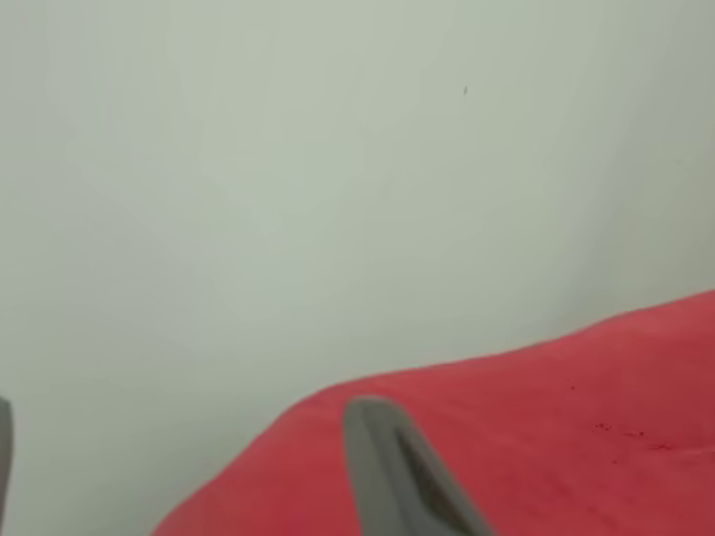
1. How far does the point at column 58, row 43 lie from the point of view of this shot (centimetres)?
Maybe 62.4 cm.
2. Does the point at column 592, row 109 appear closer to the camera than the point at column 643, row 276 in this picture?
Yes
3. Compare the depth of the point at column 594, row 188 and the point at column 102, row 301; which is closer to the camera?
The point at column 102, row 301, it seems.
4. Measure the straight-line distance from the point at column 144, row 494 to the point at column 643, row 276. (Unit: centimetres)
About 86.1 cm, straight-line.
5. Camera distance of the point at column 115, row 398 (centimetres)?
It's roughly 77.1 cm from the lens.
6. What's the depth to the point at column 144, row 494 (centimetres)?
Estimated at 83.5 cm.
7. Measure the straight-line distance from the point at column 115, row 398 to the point at column 102, row 301. (Unit: centimetres)
It's about 10.2 cm.
